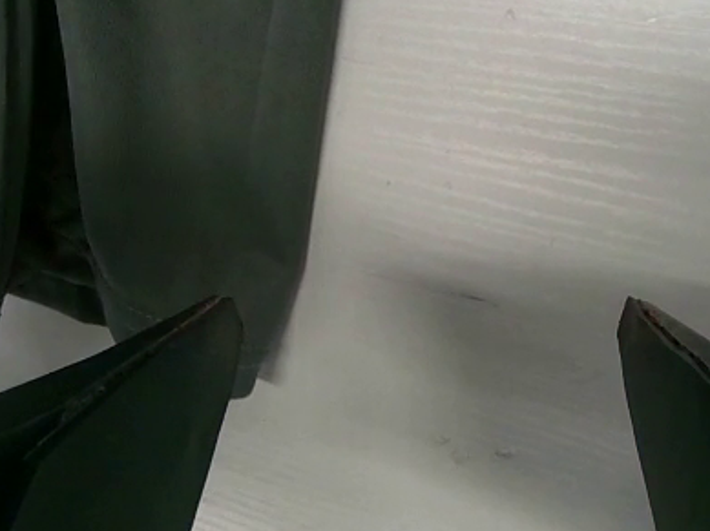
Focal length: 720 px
Operator: Distance the end effector must still advance to draw even with the t-shirt at (112, 26), in m? Roughly is fine. Just the number.
Robot: 0.10
Operator: How far must I translate sideways so my jaws align with the t-shirt at (112, 26), in m? Roughly is fine. Just the number. Positive means right.
Robot: -0.10
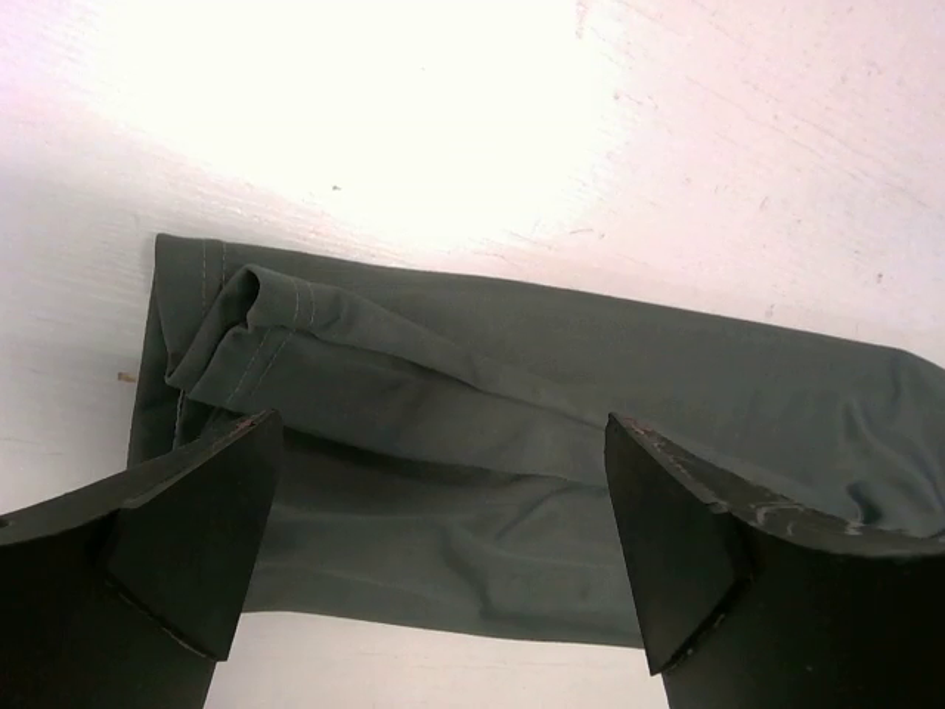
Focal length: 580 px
Operator: Distance the end effector must still advance to draw even with the shirt at (486, 429), in m? Roughly is fine. Just the number.
Robot: 0.05
